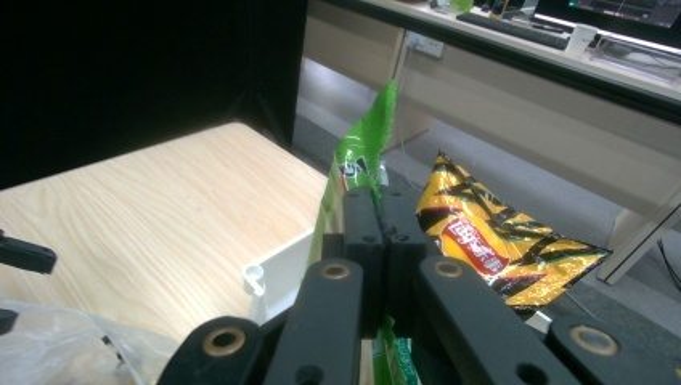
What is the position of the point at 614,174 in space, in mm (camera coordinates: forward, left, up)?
(1267, -1002, 70)

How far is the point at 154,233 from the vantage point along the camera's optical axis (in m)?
0.447

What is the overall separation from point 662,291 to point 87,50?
233.2cm

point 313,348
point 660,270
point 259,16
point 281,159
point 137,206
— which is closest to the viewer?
point 313,348

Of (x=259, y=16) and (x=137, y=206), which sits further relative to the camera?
(x=259, y=16)

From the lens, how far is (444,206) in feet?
1.045

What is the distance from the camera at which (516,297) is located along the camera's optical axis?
271mm

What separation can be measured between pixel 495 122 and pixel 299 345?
1582mm

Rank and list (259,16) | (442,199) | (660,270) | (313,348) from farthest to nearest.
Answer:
(660,270), (259,16), (442,199), (313,348)

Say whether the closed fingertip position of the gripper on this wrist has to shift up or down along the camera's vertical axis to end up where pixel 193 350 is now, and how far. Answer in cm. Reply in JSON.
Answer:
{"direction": "down", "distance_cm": 1.8}

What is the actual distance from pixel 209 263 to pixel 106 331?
0.169 meters

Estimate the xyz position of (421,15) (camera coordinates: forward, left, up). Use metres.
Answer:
(1.005, -0.235, 0.516)

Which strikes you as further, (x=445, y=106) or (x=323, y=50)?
(x=323, y=50)

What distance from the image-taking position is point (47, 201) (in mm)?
462

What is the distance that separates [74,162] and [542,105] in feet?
5.709

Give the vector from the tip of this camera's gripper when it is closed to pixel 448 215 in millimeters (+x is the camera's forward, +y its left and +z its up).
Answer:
(201, -88, -14)

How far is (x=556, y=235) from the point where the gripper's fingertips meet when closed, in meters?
0.256

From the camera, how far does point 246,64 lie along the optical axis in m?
1.485

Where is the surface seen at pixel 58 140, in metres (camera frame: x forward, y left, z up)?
(1.177, 0.958, 0.180)

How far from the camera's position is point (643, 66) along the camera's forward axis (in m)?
1.164

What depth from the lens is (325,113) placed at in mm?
2218

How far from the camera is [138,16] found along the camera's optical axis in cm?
117.1

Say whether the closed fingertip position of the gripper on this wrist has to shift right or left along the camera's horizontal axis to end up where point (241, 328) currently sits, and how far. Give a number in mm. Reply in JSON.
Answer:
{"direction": "left", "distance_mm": 25}

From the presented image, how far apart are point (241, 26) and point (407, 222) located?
60.49 inches

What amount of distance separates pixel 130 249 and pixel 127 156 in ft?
0.688

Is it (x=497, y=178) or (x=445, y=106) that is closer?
(x=445, y=106)

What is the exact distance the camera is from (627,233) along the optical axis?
1416mm
